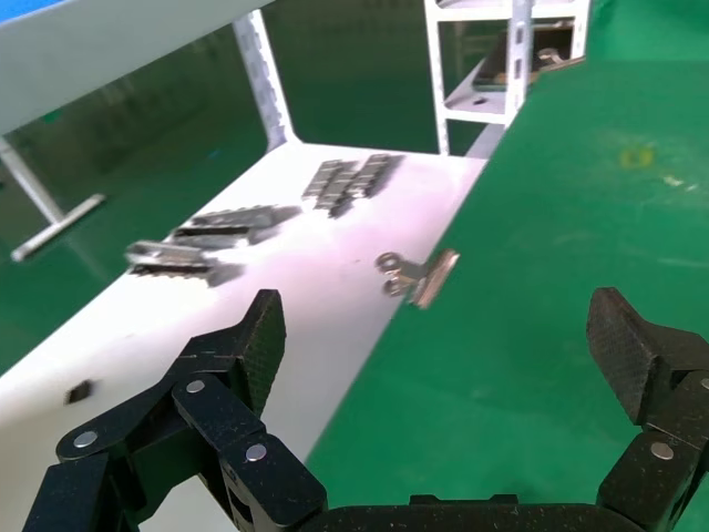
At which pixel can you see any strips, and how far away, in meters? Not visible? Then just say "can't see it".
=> (218,227), 0.660 meters
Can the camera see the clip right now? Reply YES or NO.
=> YES
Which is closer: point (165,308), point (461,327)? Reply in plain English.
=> That's point (461,327).
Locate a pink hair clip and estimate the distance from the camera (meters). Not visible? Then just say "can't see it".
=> can't see it
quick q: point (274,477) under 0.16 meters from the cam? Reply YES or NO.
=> YES
